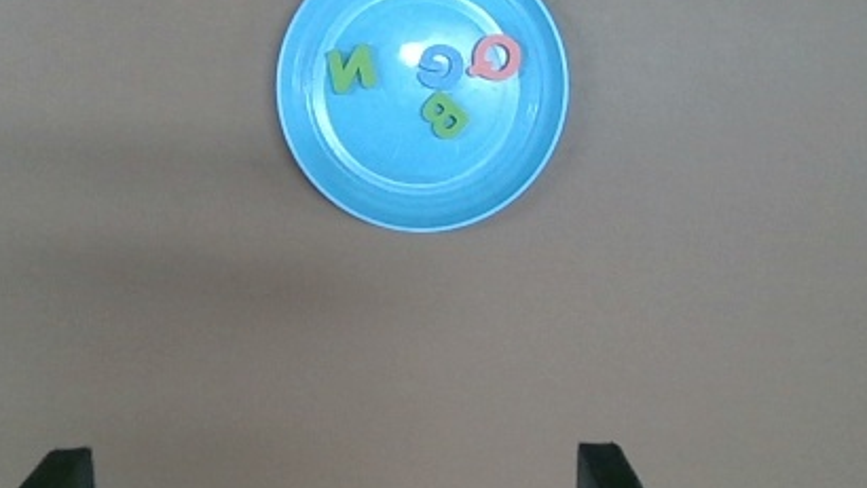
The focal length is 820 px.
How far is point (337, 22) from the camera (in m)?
0.569
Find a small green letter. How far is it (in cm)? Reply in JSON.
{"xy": [358, 64], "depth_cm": 57.2}
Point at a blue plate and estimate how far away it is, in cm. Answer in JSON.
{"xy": [423, 64], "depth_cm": 57.1}
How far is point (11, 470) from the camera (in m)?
0.614
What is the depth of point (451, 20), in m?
0.569
